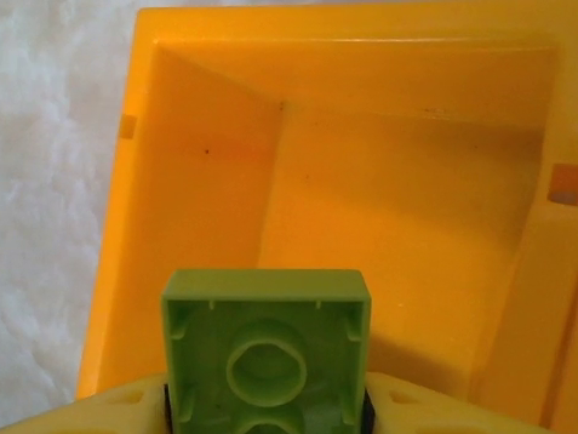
Find the depth of the lime green studded brick near (265,357).
A) 4.7 cm B) 8.1 cm
B) 8.1 cm
Find the depth of the spot at pixel (343,360).
A) 3.0 cm B) 8.2 cm C) 5.0 cm
B) 8.2 cm
Find the depth of the spot at pixel (132,142).
A) 13.7 cm B) 4.0 cm C) 7.4 cm D) 25.5 cm
A) 13.7 cm
Find the depth of the spot at pixel (83,98).
A) 16.0 cm B) 9.7 cm C) 26.4 cm D) 43.5 cm
C) 26.4 cm
Find the depth of the spot at pixel (433,218).
A) 28.1 cm B) 17.3 cm
B) 17.3 cm
Find the depth of the spot at pixel (389,100).
A) 26.8 cm B) 16.1 cm
B) 16.1 cm
Which of the spot at pixel (11,381) and the spot at pixel (259,233) is at the greater distance from the camera?
A) the spot at pixel (11,381) B) the spot at pixel (259,233)
A) the spot at pixel (11,381)
